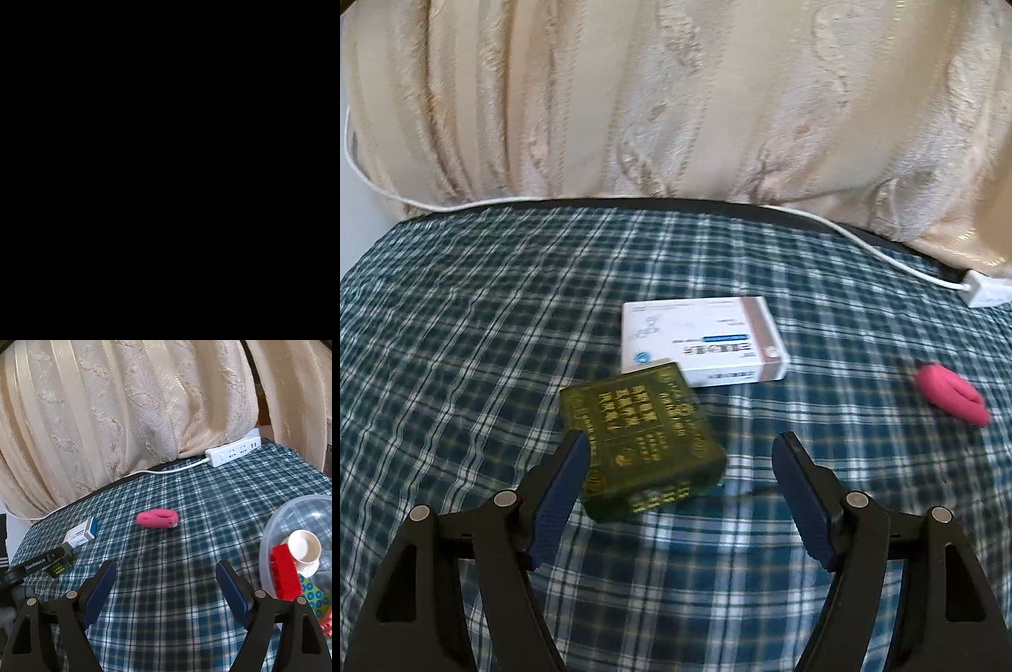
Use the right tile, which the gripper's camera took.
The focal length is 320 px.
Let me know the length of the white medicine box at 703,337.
4.0 in.
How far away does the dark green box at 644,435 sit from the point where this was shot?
5.4 in.
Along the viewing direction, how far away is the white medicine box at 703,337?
7.8 in.
